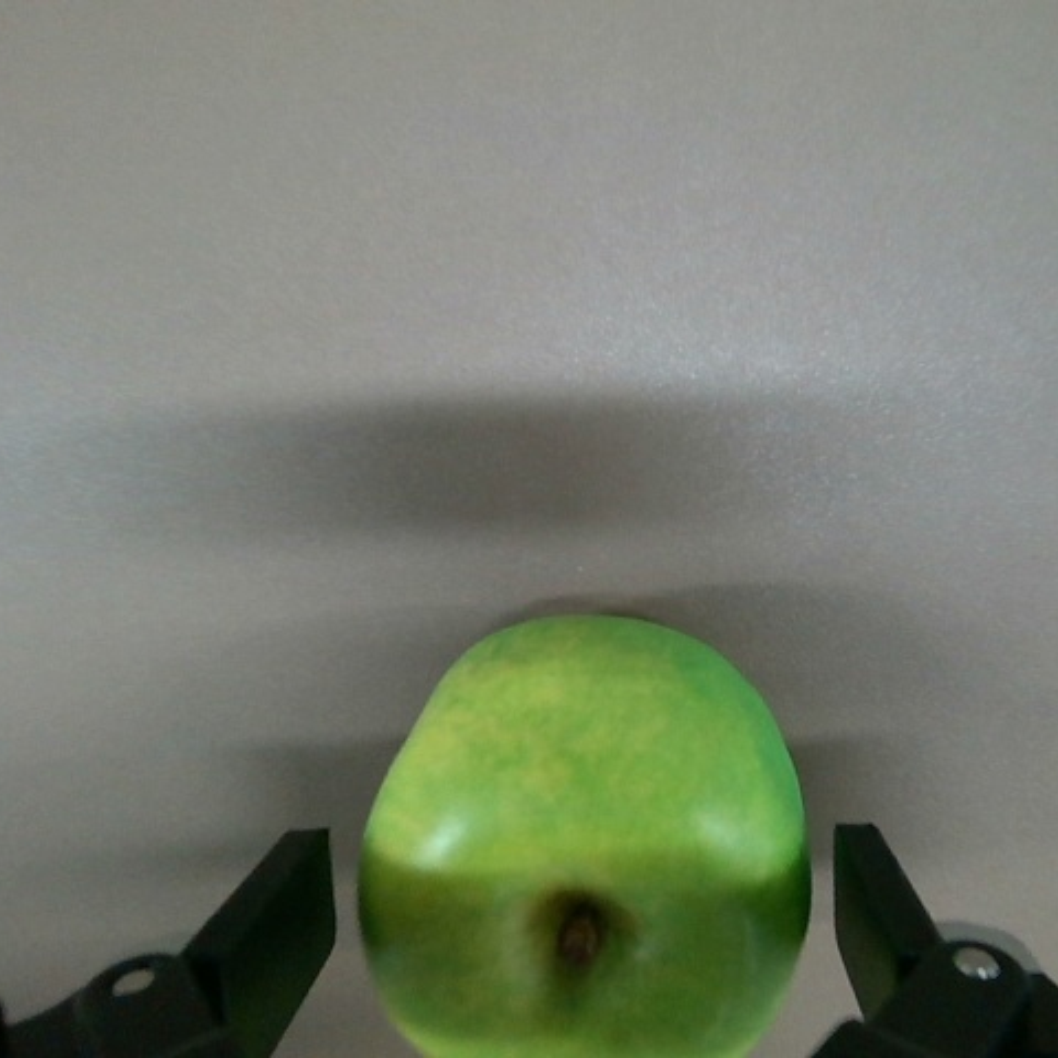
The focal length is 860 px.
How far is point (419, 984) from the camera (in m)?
0.13
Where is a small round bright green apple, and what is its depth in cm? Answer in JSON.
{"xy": [587, 871], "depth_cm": 12.5}
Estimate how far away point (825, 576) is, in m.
0.19
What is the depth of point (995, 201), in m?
0.18
